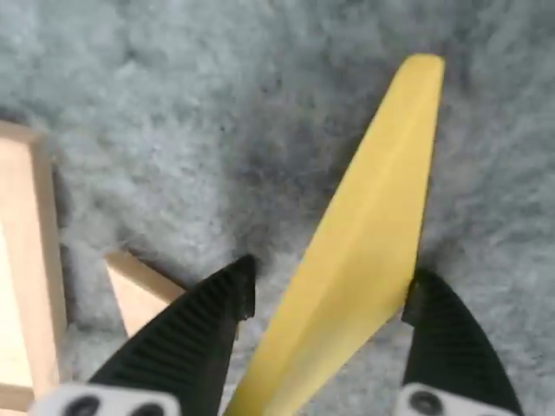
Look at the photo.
Query: I need to know which is nearer the camera, the surface at <333, 32> or the pale wooden triangle seen at <139, 294>.
A. the pale wooden triangle seen at <139, 294>
B. the surface at <333, 32>
Result: B
Query: Camera distance of the surface at <150, 121>?
A. 5 cm
B. 18 cm
C. 9 cm
Result: C
Query: Estimate depth: the surface at <202, 154>.
A. 7 cm
B. 10 cm
C. 15 cm
Result: B
Query: Which has the lower depth value, the surface at <459, 356> or the surface at <489, 226>?
A. the surface at <489, 226>
B. the surface at <459, 356>
Result: B
Query: Need depth of the surface at <185, 60> from the camera.
A. 9 cm
B. 6 cm
Result: A
Query: How far is the surface at <127, 139> from me, looking through this camera?
A. 10 cm
B. 5 cm
Result: A
